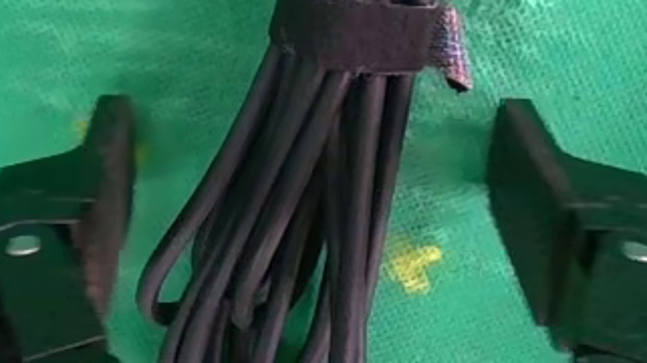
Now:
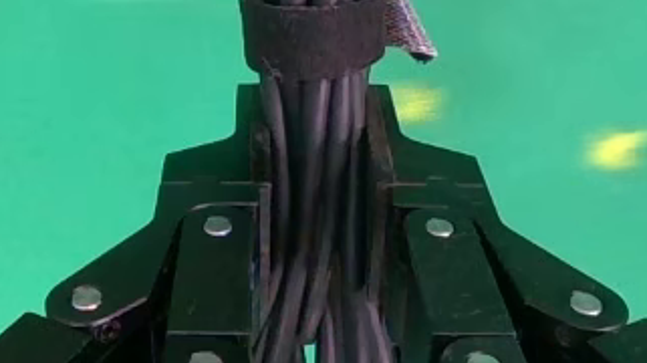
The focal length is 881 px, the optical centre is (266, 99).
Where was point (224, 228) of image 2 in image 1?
on the gripper
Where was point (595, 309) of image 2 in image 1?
on the gripper
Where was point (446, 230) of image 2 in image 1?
on the gripper
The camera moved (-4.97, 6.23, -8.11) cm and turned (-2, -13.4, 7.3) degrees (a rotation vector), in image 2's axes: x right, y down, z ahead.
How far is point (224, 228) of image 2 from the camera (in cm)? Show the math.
Same point in image 1: it moves with the camera, so can't triangulate
Depth ~ 12.1 cm
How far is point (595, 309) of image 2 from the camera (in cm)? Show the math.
Same point in image 1: it moves with the camera, so can't triangulate
Depth ~ 10.7 cm
